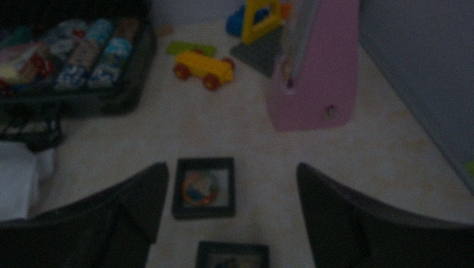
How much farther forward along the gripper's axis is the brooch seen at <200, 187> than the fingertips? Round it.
Roughly 0.06 metres ahead of the tips.
